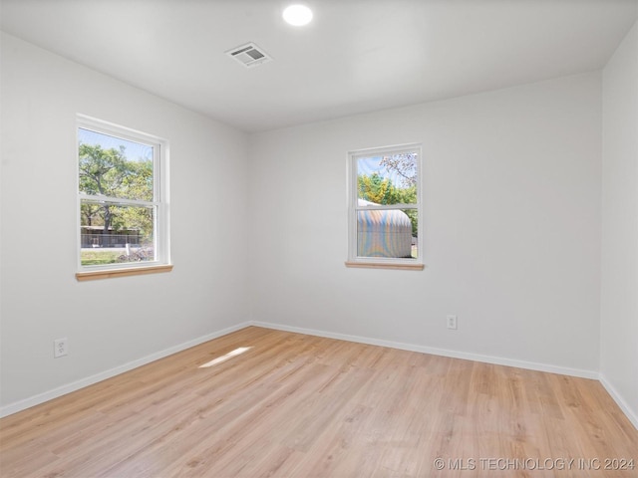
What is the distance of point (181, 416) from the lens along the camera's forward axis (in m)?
2.19

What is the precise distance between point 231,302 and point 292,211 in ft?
4.39

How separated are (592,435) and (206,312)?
3.40 metres

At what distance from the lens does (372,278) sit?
3650 millimetres

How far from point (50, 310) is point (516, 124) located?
4005 mm

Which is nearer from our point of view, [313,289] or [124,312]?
[124,312]

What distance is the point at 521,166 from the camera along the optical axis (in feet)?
9.70

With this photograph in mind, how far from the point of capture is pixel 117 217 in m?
3.03

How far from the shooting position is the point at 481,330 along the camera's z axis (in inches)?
123

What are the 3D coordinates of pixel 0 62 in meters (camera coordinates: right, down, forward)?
(-2.04, -1.13, 2.17)

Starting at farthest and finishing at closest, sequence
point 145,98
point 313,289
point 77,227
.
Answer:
point 313,289 > point 145,98 > point 77,227

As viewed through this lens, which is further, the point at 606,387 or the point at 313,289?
the point at 313,289

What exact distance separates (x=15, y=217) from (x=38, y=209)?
0.49 ft

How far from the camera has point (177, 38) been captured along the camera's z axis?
88.8 inches

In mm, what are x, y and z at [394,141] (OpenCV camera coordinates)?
(784, -1012, 3523)

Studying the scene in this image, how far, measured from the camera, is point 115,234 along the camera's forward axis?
3.01m

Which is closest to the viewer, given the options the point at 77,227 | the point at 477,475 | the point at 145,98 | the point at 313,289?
the point at 477,475

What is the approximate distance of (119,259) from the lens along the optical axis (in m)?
3.05

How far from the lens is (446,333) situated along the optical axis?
10.8ft

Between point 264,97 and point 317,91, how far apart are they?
519mm

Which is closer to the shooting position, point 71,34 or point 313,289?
point 71,34

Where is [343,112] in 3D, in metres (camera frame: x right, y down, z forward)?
(0.26, -1.36, 3.63)

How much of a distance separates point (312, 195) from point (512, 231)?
211 centimetres
